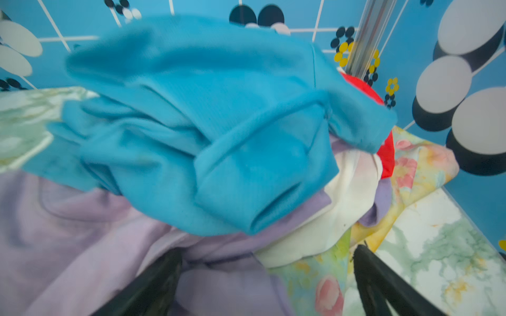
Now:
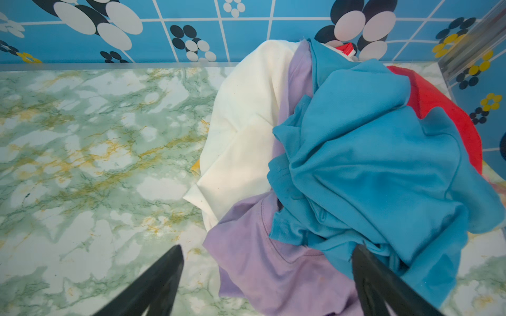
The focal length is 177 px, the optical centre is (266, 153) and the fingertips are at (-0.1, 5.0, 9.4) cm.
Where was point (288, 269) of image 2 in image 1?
[50, 227]
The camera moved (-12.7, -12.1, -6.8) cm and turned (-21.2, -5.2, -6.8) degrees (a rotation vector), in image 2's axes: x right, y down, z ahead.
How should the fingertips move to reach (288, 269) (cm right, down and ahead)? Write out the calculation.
Match in image 1: (50, 227)
Lens distortion: small
Without the rotation = (50, 227) rotated by (21.2, 5.2, 6.8) degrees = (93, 133)
Disparity in x = 93 − 288 = -195 px
Pixels from centre = 93 − 266 = -173 px
Depth = (focal length × move right − pixels from centre × move ahead) / disparity = (177 × (-12.7) − (-173) × (-6.8)) / (-195) = (-2247.9 − 1176.4) / (-195) = -3424.3 / (-195) = 17.6 cm
Right of the camera ≈ 2.1 cm
Down from the camera ≈ 10.9 cm
From the fingertips = (right, down, depth) − fingertips = (2.1, 10.9, 17.6) − (-0.1, 5.0, 9.4) = (2.2, 5.9, 8.2) cm
Would closing now pinch that exact spot? no
